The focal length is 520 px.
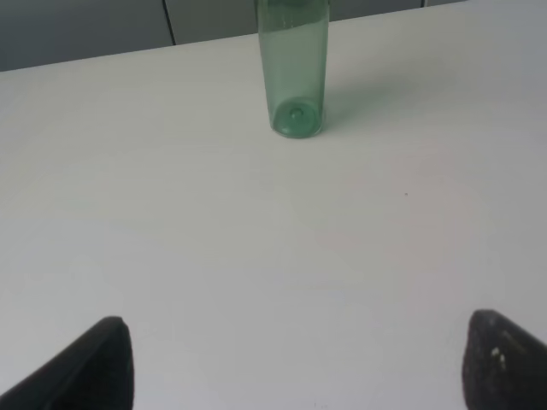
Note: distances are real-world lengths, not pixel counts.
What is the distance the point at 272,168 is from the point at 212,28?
14.11 inches

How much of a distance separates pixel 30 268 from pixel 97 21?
42.8 centimetres

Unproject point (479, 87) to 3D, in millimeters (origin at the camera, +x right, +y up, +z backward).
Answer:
(224, 124, -568)

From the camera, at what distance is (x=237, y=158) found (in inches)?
20.37

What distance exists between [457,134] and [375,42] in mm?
177

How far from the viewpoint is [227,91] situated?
23.13 inches

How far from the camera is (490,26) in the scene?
25.32 inches

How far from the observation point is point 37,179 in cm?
50.7

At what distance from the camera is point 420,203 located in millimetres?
456

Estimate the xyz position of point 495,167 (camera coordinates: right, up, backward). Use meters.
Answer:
(0.204, 0.031, -0.481)

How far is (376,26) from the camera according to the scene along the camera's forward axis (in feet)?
2.122

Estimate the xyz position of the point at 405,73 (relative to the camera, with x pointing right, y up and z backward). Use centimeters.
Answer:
(14.9, 14.5, -58.7)

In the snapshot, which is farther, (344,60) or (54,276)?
(344,60)

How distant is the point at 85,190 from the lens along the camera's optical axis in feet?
1.620

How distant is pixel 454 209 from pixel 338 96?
190mm

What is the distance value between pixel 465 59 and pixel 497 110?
0.319 feet

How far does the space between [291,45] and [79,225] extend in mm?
243

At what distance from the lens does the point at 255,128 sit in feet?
1.793

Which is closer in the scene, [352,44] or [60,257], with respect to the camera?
[60,257]

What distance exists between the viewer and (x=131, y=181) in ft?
1.638
